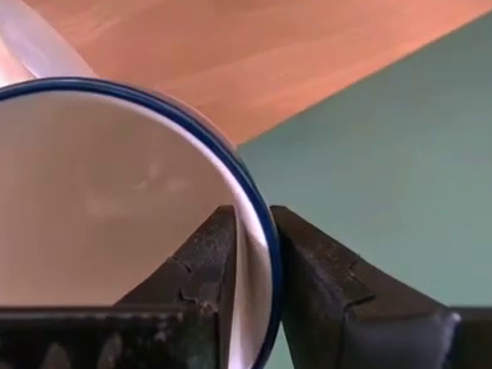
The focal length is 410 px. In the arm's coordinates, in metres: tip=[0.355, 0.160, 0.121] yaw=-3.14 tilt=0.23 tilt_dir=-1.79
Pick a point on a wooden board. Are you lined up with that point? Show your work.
Wooden board: pixel (241, 16)
Going straight down, the gripper lands at: (252, 222)
Error right in the picture: about 0.004 m
Error up in the picture: about 0.067 m
Picture right, in the arm's axes = (cos(yaw), sin(yaw)) = (cos(-3.14), sin(-3.14)) = (-1.000, -0.002)
Picture up, in the arm's axes = (-sin(yaw), cos(yaw)) = (0.002, -1.000)
Move = error right * picture right + error up * picture up = 0.004 * (-1.000, -0.002) + 0.067 * (0.002, -1.000) = (-0.004, -0.067) m
New position = tip + move = (0.355, 0.160) + (-0.004, -0.067) = (0.351, 0.093) m
Length of the move = sqrt((-0.004)^2 + (-0.067)^2) = 0.067 m
Lined up (within 0.02 m)? 0.067 >= 0.02, so no
